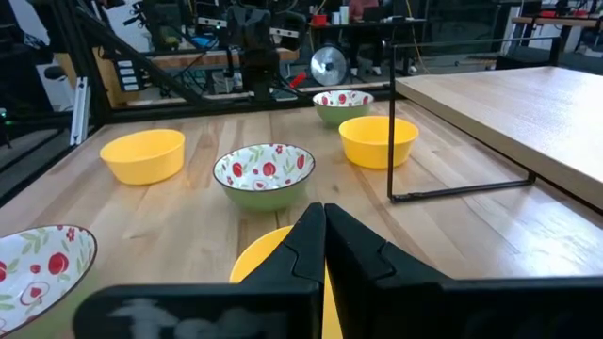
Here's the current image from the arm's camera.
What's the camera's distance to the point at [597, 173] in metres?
0.142 m
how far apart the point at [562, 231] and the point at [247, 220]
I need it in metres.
0.345 m
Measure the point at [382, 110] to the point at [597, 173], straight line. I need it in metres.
0.578 m
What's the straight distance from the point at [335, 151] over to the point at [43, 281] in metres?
0.404 m
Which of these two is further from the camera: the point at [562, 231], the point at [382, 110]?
the point at [382, 110]
